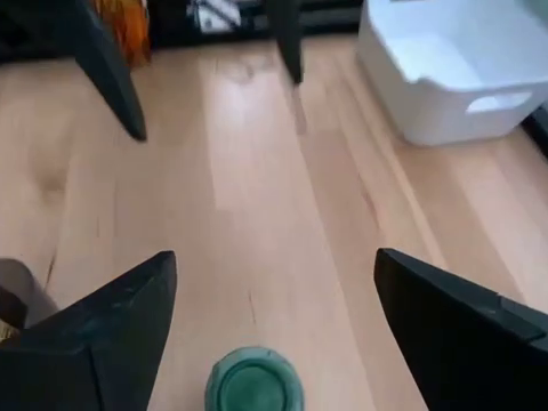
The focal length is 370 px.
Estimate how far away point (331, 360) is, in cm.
27.1
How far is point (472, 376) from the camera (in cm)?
6.9
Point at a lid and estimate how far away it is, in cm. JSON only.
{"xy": [254, 384], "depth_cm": 16.7}
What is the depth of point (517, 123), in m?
0.376
